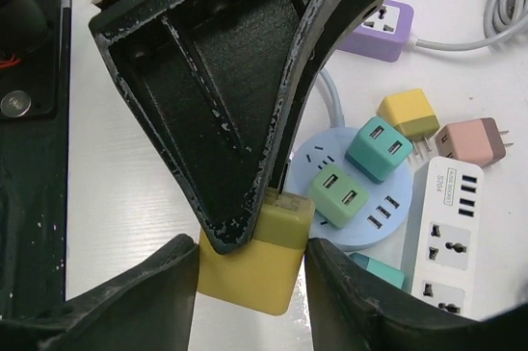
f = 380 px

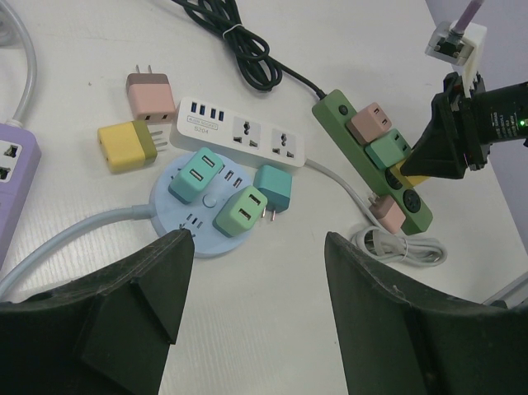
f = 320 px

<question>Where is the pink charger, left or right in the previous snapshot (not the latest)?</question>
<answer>right</answer>
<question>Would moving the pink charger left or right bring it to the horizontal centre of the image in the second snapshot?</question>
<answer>right</answer>
